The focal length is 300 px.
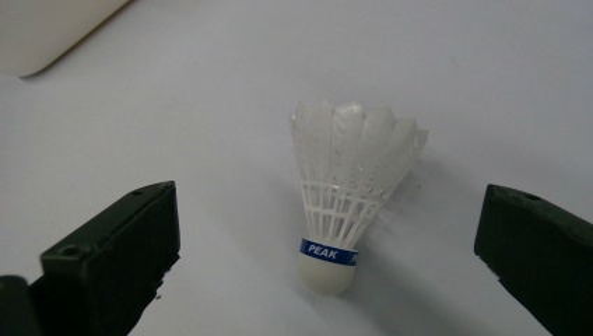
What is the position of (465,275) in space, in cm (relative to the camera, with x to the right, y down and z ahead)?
(7.2, 4.5, 12.8)

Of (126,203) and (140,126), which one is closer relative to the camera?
(126,203)

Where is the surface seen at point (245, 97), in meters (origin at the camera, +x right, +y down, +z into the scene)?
(-0.033, -0.048, 0.203)

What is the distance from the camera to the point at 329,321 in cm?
13.4

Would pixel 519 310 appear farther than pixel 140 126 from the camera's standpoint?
No

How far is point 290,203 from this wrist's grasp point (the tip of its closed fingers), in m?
0.05

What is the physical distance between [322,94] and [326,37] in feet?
0.17

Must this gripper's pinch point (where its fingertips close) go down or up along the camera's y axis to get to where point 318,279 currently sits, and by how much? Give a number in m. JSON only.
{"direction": "down", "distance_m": 0.037}

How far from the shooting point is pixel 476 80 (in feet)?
0.55

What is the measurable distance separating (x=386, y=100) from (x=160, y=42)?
19.7cm

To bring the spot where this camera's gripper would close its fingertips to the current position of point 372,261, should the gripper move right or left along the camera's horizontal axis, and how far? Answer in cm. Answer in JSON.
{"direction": "right", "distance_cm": 2.7}

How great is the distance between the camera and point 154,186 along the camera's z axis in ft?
0.28

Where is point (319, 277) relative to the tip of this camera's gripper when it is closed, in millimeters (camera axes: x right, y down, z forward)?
(1, 37, 12)

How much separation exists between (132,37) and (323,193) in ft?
0.82

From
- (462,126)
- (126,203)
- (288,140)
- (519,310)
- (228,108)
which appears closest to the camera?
(126,203)

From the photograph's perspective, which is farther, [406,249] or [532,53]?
[532,53]

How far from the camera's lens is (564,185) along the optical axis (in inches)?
5.21

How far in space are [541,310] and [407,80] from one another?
0.445 feet

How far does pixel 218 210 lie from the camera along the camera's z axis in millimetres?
171

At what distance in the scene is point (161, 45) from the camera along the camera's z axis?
9.97 inches

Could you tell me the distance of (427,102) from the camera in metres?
0.17

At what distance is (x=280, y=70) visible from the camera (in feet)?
0.68

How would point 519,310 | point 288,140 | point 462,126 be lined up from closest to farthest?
1. point 519,310
2. point 462,126
3. point 288,140

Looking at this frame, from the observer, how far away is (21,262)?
19.2 cm

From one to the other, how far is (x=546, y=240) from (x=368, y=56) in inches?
6.01

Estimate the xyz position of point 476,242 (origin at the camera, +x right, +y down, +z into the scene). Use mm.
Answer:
(54, 22, 91)

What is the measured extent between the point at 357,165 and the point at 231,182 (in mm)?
85
